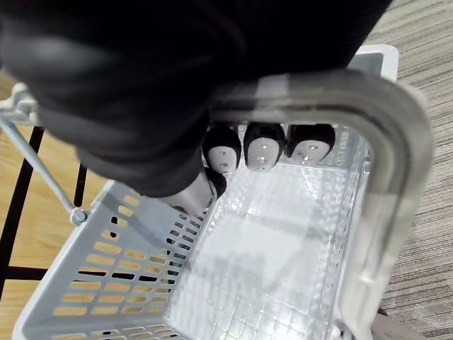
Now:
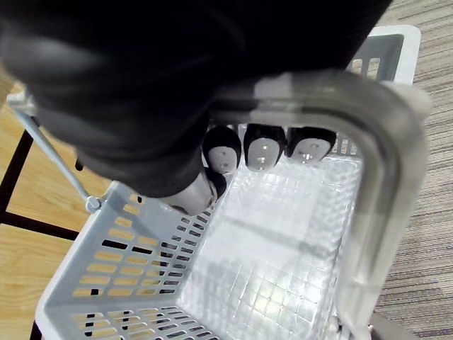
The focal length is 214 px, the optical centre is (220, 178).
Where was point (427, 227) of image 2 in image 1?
[431, 225]
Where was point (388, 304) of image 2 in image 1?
[399, 306]
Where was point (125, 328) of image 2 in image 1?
out of view
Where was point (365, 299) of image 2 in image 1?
on the gripper
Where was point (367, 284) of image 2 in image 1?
on the gripper
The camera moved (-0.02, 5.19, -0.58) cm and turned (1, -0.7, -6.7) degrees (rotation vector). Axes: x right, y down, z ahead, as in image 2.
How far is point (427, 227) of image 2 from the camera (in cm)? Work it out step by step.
Match in image 1: (431, 225)
Lens distortion: small
With the camera's turn undone = (431, 225) rotated by (-1, 0.7, 6.7) degrees = (430, 254)
Parallax in y = 254 - 227 = 27 px
Pixels from centre = 254 - 178 = 76 px
Depth = (focal length × move down - pixels from centre × move ahead) / parallax = (214 × 5.19 - 76 × (-0.58)) / 27 = (1110.66 - (-44.08)) / 27 = 1154.74 / 27 = 42.8 cm
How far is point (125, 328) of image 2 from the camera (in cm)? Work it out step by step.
Match in image 1: out of view, so can't triangulate
Depth ≈ 25.1 cm
